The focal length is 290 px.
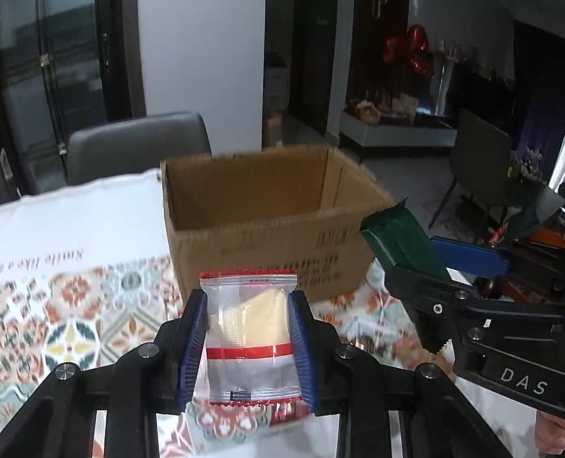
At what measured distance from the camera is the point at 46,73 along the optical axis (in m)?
0.858

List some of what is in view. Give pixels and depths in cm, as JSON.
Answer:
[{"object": "green packet", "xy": [399, 240], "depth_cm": 15.4}]

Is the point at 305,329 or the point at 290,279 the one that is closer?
the point at 305,329

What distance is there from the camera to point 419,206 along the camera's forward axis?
1.939 meters

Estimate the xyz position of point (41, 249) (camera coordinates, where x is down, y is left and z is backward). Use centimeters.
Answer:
(3.9, 42.2, -36.8)

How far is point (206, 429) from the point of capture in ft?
0.725

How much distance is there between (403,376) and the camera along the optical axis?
0.235 ft

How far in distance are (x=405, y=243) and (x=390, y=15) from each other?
275.2cm

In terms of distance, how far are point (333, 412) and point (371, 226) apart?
0.351 feet

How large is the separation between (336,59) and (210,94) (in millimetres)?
1693

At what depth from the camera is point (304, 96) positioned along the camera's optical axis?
308.6 cm

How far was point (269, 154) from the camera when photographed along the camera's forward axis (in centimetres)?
35.7

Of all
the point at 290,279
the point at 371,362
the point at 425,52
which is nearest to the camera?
the point at 371,362

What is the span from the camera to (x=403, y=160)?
8.512 feet

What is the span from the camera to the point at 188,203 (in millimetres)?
358

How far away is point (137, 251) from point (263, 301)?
35.2 centimetres

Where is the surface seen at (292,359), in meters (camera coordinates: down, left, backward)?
(0.056, -0.005, -0.113)

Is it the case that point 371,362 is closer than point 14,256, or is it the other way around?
point 371,362
